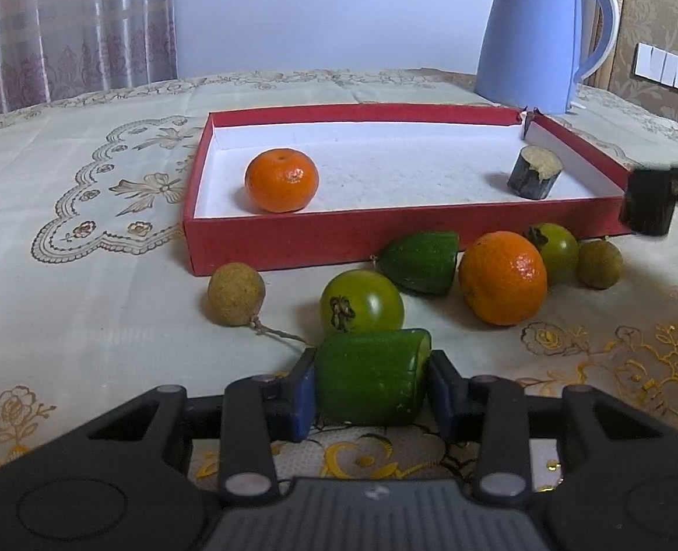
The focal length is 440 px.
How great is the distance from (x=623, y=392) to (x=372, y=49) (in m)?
1.196

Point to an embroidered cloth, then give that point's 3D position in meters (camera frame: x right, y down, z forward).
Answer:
[69, 265], at (-0.162, -0.004, 0.225)

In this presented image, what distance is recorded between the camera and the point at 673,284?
0.715ft

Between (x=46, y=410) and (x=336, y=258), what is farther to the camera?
(x=336, y=258)

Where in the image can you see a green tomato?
[361,299]

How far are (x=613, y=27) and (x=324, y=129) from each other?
0.460 metres

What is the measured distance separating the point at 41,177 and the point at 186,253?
0.223m

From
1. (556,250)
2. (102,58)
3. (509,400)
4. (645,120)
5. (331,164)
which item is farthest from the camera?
(102,58)

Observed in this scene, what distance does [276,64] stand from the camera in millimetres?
1189

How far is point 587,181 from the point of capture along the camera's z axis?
326 millimetres

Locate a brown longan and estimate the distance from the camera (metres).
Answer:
(236, 294), 0.180 metres

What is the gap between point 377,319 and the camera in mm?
165

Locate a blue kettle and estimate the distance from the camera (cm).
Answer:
(544, 34), 48.5 cm

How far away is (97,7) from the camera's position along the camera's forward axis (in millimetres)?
886

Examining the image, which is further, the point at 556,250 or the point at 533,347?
the point at 556,250

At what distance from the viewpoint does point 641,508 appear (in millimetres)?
46

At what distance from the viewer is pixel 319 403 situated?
0.134 m

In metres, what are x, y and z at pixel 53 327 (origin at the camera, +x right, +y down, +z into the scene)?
(-0.143, 0.027, 0.182)

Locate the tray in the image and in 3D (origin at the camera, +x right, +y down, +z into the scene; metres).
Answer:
(331, 241), at (-0.004, -0.017, 0.218)

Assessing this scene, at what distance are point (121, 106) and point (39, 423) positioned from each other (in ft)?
1.604

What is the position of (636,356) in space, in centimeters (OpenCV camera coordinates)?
(13.8, 4.0, 16.7)

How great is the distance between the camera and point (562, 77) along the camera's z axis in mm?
519
